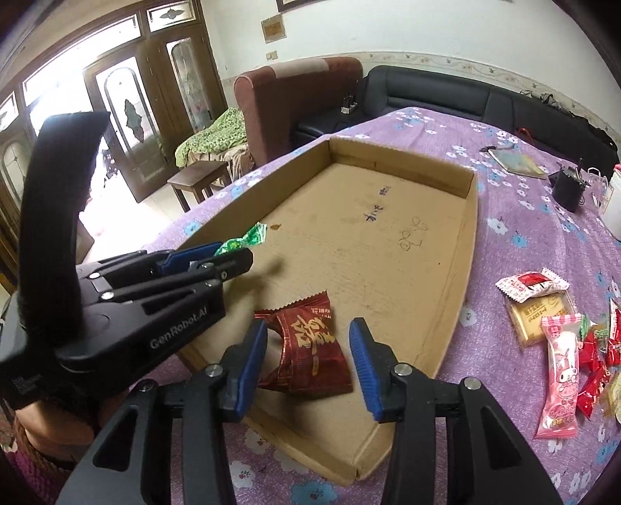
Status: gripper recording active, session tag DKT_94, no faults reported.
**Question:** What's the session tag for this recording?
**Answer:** The session tag is DKT_94.

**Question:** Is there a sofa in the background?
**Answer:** Yes, there's a black sofa behind the table.

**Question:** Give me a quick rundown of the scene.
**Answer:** A black gripper with blue-tipped fingers is over a shallow cardboard box on a table with a purple floral cloth. The box holds a dark red packet and a green wrapper, and more colourful snack packets lie on the cloth to the right. Behind the table are a black sofa, a small stool and wooden doors with glass panels.

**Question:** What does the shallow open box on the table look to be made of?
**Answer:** It looks like brown cardboard.

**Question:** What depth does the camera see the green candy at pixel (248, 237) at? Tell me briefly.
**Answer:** 18.4 cm.

